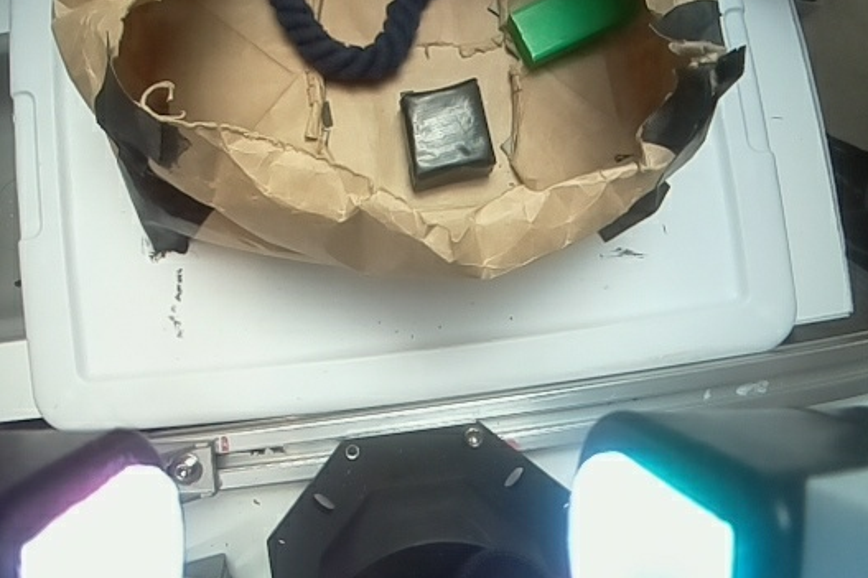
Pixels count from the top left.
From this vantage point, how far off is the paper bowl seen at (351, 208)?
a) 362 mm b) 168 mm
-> b)
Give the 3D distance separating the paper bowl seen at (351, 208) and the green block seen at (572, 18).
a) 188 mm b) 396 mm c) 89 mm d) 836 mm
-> a)
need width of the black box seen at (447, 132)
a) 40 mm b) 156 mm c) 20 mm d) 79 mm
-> a)
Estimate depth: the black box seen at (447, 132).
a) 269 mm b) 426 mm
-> a)
